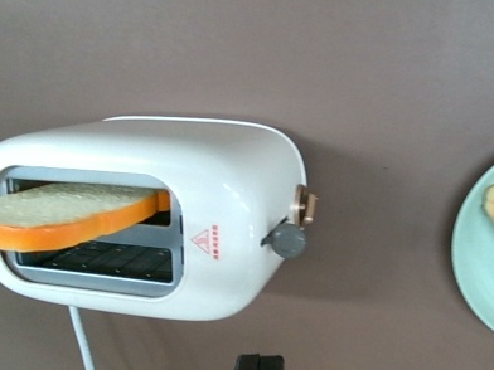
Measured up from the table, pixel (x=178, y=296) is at 6 inches.
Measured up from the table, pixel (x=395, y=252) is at 0 inches.
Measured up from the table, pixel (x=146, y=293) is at 6 inches.
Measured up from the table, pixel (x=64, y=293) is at 6 inches.
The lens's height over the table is 17 inches.
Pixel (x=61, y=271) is 6 inches above the table.
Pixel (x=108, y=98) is 0 inches above the table.
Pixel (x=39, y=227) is 9 inches above the table.
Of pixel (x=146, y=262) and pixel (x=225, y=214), pixel (x=146, y=262) is lower.
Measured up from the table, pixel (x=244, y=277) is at 6 inches.
